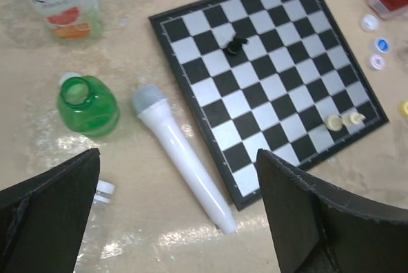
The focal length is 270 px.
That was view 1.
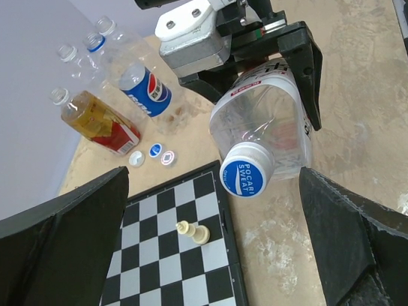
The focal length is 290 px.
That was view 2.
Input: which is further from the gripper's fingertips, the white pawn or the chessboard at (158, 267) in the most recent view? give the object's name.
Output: chessboard
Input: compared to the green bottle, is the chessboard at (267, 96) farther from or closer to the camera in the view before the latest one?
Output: farther
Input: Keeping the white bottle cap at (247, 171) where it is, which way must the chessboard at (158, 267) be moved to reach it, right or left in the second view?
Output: right
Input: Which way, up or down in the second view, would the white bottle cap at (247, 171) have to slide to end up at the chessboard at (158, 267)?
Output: down
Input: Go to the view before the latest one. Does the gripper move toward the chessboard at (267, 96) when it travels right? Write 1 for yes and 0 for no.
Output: 1
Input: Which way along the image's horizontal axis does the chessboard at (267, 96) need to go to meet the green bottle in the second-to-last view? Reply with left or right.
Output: left
